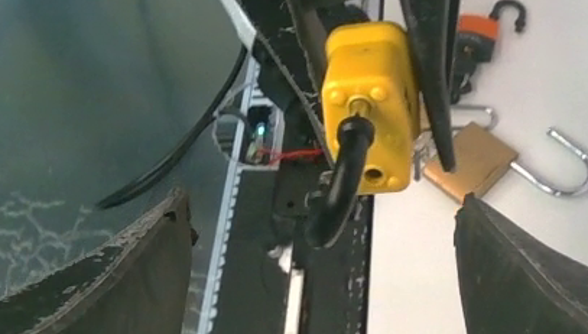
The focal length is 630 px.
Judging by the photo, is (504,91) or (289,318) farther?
(504,91)

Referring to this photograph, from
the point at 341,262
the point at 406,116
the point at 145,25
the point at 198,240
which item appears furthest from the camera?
the point at 145,25

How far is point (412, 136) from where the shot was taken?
8.03 inches

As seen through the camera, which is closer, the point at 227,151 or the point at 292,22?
the point at 292,22

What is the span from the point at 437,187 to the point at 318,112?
0.326 m

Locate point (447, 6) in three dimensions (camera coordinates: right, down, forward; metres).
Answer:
(0.049, -0.051, 0.193)

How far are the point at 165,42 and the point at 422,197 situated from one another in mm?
326

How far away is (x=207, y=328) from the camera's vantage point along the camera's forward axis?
0.501 metres

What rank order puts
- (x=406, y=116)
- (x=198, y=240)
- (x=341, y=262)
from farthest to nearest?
(x=198, y=240) → (x=341, y=262) → (x=406, y=116)

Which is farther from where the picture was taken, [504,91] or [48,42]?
[48,42]

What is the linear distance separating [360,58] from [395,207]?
13.54 inches

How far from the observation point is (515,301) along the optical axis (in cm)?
10.1

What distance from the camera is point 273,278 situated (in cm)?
51.0

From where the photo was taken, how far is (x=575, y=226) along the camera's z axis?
0.480 meters

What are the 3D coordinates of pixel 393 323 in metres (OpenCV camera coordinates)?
(0.076, 0.118, 0.475)

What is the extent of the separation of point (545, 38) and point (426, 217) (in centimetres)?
21.7

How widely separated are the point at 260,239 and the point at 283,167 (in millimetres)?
68

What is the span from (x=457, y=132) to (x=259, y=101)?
7.50 inches

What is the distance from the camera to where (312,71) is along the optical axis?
8.24 inches

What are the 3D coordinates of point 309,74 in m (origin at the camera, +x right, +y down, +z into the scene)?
(0.006, -0.031, 0.209)

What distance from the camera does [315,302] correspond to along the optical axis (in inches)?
19.44

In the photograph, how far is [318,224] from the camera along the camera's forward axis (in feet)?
0.536

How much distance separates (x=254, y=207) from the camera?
544 millimetres
